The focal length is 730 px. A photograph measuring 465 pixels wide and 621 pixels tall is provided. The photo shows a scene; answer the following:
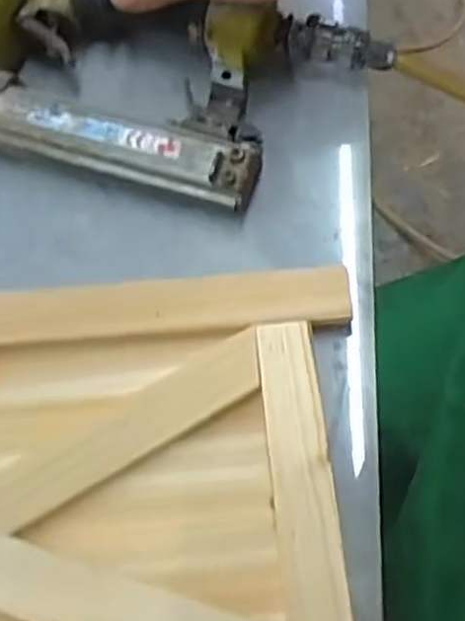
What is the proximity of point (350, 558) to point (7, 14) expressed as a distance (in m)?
0.314

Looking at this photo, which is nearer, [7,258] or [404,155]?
[7,258]

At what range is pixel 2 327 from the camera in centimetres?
34.7

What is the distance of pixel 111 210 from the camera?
1.247ft

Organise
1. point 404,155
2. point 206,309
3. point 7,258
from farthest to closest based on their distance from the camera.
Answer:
1. point 404,155
2. point 7,258
3. point 206,309

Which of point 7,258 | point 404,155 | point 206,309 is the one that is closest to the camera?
point 206,309

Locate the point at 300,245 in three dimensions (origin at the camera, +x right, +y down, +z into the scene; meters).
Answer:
(0.035, -0.034, 0.361)

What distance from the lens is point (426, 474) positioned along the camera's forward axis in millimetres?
424

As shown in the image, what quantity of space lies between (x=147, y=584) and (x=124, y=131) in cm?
20.5

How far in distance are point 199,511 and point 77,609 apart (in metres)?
0.057

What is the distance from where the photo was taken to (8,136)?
37.4cm

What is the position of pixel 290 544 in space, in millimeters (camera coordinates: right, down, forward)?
(26, 94, 314)

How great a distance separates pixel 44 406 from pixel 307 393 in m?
0.118

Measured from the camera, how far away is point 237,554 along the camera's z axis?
317mm

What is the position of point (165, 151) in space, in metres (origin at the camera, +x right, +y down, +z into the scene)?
(-0.032, -0.080, 0.361)

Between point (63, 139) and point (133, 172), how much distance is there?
4.0 centimetres

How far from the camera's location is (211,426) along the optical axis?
0.333m

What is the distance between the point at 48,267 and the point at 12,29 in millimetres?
128

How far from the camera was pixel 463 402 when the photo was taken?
1.387 ft

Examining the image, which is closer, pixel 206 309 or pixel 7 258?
pixel 206 309

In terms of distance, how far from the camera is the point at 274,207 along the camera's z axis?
37.0cm

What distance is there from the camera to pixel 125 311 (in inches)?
13.48
